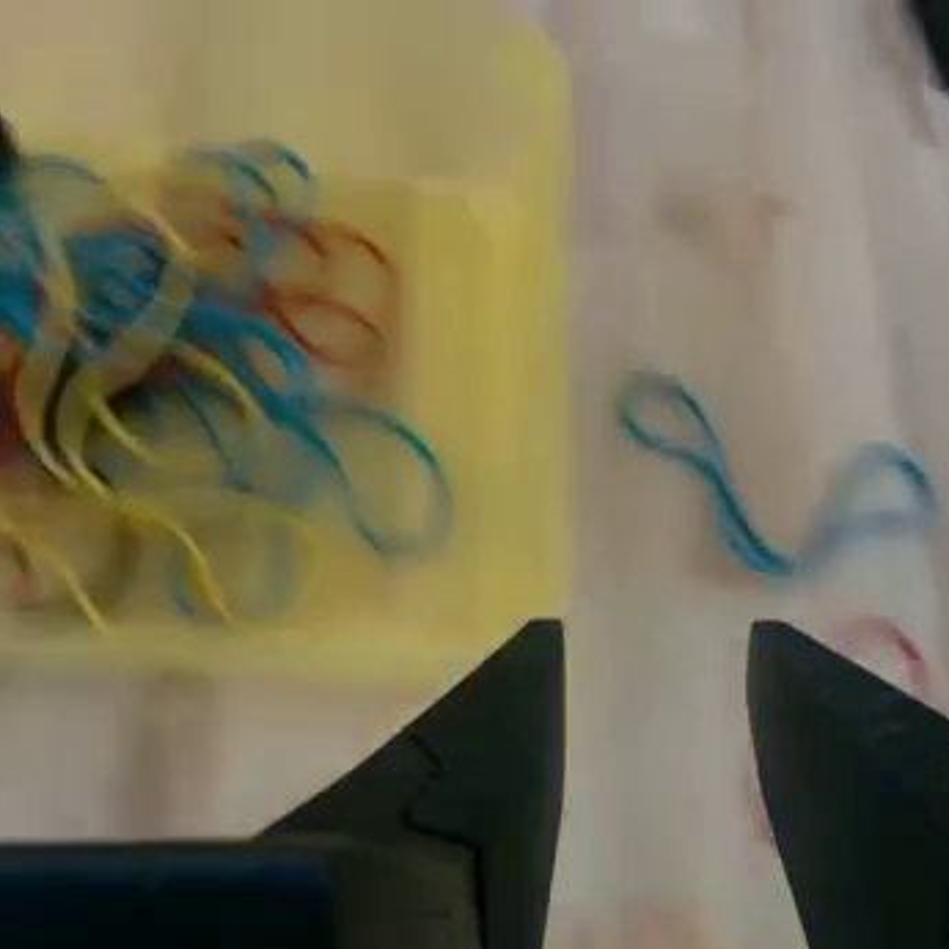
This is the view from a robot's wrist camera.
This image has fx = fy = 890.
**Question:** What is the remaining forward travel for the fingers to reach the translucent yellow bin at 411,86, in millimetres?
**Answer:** 254 millimetres.

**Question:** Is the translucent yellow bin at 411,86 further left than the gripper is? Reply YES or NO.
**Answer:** YES.

